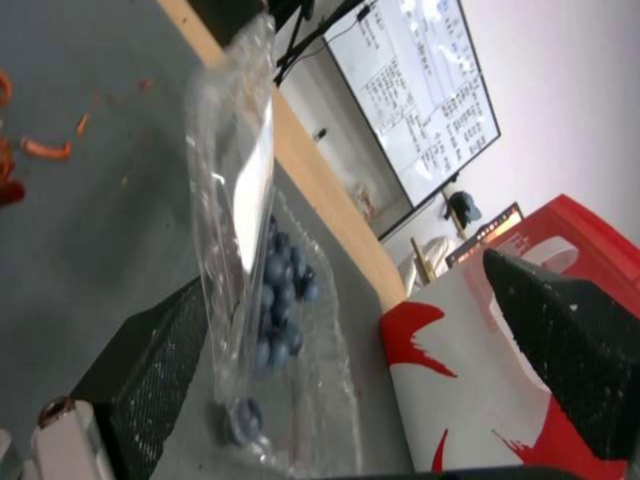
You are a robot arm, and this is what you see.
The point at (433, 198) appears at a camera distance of 317.8 cm.
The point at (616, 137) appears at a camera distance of 296.8 cm.
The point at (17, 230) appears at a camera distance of 13.0 cm.
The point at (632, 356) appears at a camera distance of 6.5 cm.
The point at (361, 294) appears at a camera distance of 50.4 cm.
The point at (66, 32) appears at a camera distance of 20.1 cm.
